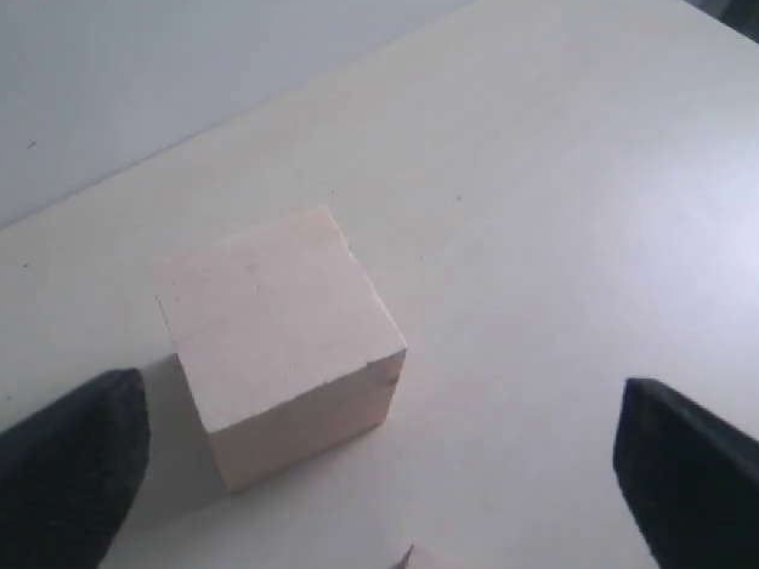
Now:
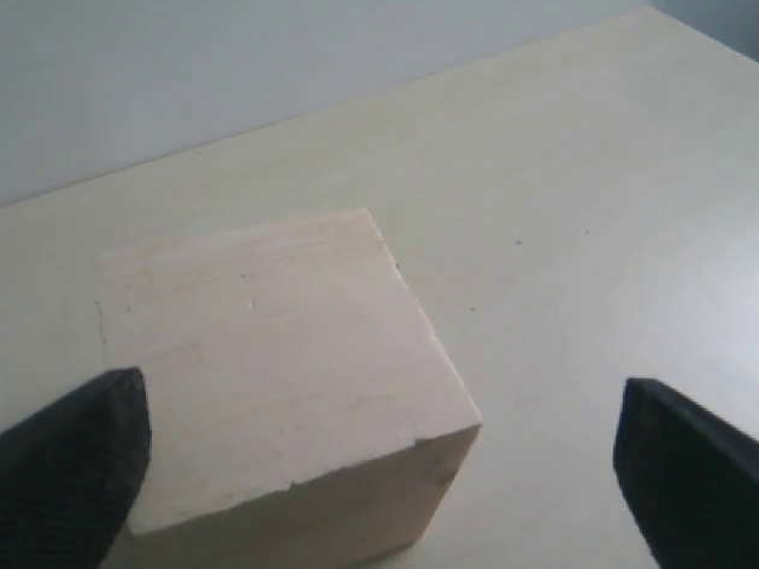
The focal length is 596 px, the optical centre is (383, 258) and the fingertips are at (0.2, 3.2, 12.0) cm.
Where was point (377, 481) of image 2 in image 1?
[347, 388]
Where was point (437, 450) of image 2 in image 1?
[382, 366]
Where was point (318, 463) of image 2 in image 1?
[309, 382]
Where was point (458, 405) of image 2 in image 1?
[392, 339]
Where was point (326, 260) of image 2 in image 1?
[300, 249]
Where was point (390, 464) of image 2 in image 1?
[354, 377]
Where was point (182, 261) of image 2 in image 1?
[206, 261]
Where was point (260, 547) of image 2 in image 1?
[281, 434]
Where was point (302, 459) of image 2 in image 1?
[300, 381]
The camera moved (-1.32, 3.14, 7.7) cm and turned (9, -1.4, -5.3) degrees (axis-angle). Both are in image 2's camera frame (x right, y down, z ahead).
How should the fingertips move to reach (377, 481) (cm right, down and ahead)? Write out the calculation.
Same point in image 1: (347, 388)
Lens distortion: small
Corrected for the turn = (347, 388) rotated by (-9, 1.4, 5.3) degrees = (343, 487)
Parallax in x = 343 - 377 = -34 px
Pixels from centre = 343 - 383 = -40 px
Depth = (focal length * move right - pixels from centre * move ahead) / parallax = (596 * (-1.32) - (-40) * 7.7) / (-34) = (-786.72 - (-308)) / (-34) = -478.72 / (-34) = 14.1 cm
Right of the camera = (x - centre x) * depth / focal length = (377 - 383) * 14.1 / 596 = -0.1 cm
Down from the camera = (y - centre y) * depth / focal length = (481 - 258) * 14.1 / 596 = 5.3 cm
Offset = (right, down, depth) - fingertips = (-0.1, 5.3, 14.1) - (0.2, 3.2, 12.0) = (-0.3, 2.1, 2.1) cm
Between the fingers? no
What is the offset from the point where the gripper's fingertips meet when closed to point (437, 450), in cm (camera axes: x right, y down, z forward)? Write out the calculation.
Same point in image 1: (382, 366)
Lens distortion: small
Corrected for the turn = (382, 366) rotated by (-9, 1.4, 5.3) degrees = (382, 466)
Parallax in x = 382 - 437 = -55 px
Pixels from centre = 382 - 383 = -1 px
Depth = (focal length * move right - pixels from centre * move ahead) / parallax = (596 * (-1.32) - (-1) * 7.7) / (-55) = (-786.72 - (-7.7)) / (-55) = -779.02 / (-55) = 14.2 cm
Right of the camera = (x - centre x) * depth / focal length = (437 - 383) * 14.2 / 596 = 1.3 cm
Down from the camera = (y - centre y) * depth / focal length = (450 - 258) * 14.2 / 596 = 4.6 cm
Offset = (right, down, depth) - fingertips = (1.3, 4.6, 14.2) - (0.2, 3.2, 12.0) = (1.1, 1.4, 2.2) cm
Between the fingers? no
